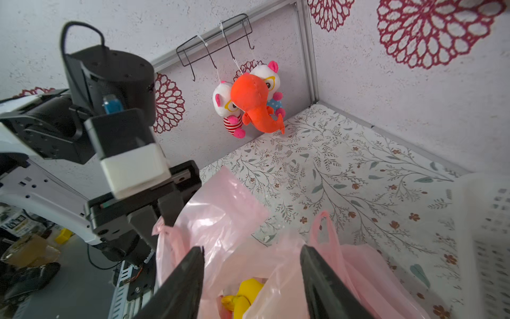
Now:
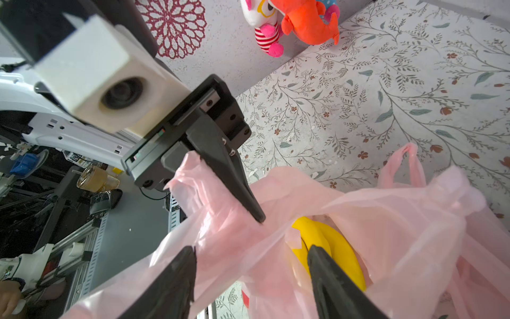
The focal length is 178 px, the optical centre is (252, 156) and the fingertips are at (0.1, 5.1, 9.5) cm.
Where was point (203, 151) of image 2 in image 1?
[167, 218]
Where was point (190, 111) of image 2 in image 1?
[166, 182]
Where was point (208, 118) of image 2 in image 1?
[178, 192]
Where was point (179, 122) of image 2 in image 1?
[154, 188]
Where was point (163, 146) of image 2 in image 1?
[132, 205]
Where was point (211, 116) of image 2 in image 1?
[179, 188]
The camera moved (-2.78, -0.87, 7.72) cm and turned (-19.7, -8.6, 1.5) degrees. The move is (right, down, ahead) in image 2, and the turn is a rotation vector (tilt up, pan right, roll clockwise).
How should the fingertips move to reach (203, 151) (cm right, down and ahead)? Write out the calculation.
In image 1: (167, 218)
Lens distortion: small
With the camera's turn undone = (167, 218) rotated by (19.7, 8.6, -1.5) degrees = (202, 154)
Disparity in y = 154 - 151 = 3 px, too small to triangulate
Estimated depth ≈ 12.7 cm
Right of the camera = (x - centre x) · depth / focal length = (203 - 252) · 12.7 / 178 = -3.5 cm
Down from the camera = (y - centre y) · depth / focal length = (151 - 156) · 12.7 / 178 = -0.4 cm
Offset = (right, down, depth) - fingertips = (-3.5, -0.4, 12.7) - (0.1, 5.1, 9.5) = (-3.6, -5.5, 3.2) cm
Between the fingers? no
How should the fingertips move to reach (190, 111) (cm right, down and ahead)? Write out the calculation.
In image 1: (166, 182)
Lens distortion: small, but non-square pixels can throw off triangulation
Estimated depth ≈ 13.8 cm
Right of the camera ≈ -4.8 cm
Down from the camera ≈ -3.2 cm
Offset = (right, down, depth) - fingertips = (-4.8, -3.2, 13.8) - (0.1, 5.1, 9.5) = (-4.9, -8.3, 4.3) cm
Between the fingers? no
